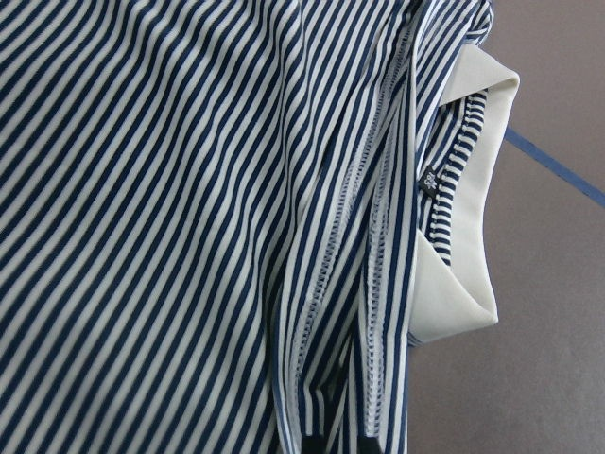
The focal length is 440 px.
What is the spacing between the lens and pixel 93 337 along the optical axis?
16.7cm

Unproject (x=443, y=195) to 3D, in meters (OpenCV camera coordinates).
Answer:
(0.078, -0.017, 0.244)

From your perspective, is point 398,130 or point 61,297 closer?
point 61,297

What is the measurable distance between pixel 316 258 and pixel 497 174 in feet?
0.476

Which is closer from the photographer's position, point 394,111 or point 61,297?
point 61,297

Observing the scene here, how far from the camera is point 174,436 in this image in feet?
0.549

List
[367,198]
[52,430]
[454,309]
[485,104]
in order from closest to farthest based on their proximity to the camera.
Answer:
[52,430]
[454,309]
[367,198]
[485,104]

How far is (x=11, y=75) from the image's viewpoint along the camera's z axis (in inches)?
7.24

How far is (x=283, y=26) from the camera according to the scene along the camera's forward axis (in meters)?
0.222

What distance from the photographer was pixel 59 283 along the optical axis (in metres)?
0.169

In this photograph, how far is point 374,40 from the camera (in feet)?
0.827

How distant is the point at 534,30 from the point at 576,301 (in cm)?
19.7

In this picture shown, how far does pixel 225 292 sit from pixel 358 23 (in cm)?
17.3

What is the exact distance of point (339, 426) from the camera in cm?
17.9

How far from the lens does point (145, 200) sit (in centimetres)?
18.9

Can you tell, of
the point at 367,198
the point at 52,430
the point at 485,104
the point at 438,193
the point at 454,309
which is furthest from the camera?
the point at 485,104

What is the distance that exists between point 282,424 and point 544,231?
0.657 feet

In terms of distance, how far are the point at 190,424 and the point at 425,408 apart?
0.113 m

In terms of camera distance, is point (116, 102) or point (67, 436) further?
point (116, 102)

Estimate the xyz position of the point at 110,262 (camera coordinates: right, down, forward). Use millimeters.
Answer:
(-79, 15, 178)

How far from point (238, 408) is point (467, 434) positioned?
0.120 meters

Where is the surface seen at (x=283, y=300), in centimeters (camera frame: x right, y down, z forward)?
(-0.9, 3.2, 18.8)

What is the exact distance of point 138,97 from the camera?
7.81 inches
